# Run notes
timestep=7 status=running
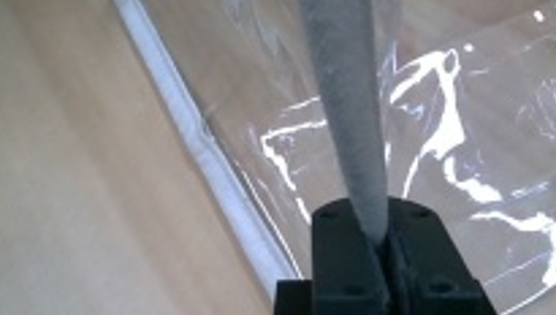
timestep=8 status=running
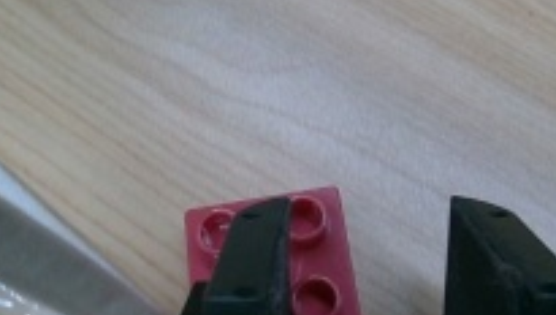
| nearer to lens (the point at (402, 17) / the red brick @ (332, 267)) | red brick @ (332, 267) |
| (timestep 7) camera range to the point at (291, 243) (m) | 0.195 |
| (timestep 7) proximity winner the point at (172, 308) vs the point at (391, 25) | point at (172, 308) |
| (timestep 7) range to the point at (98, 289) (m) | 0.194 |
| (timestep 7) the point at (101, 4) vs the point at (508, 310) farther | point at (101, 4) |
